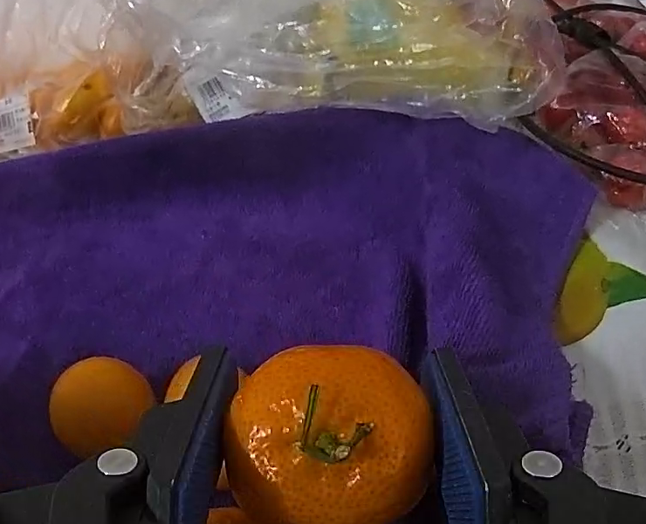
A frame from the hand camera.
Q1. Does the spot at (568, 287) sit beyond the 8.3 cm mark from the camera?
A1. yes

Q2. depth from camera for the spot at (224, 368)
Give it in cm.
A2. It's roughly 11 cm from the lens.

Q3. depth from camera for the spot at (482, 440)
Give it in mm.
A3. It's roughly 84 mm from the lens.

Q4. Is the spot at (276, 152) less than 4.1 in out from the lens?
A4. no

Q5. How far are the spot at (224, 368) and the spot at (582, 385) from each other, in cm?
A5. Approximately 11 cm.

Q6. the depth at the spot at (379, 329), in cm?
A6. Its depth is about 17 cm.

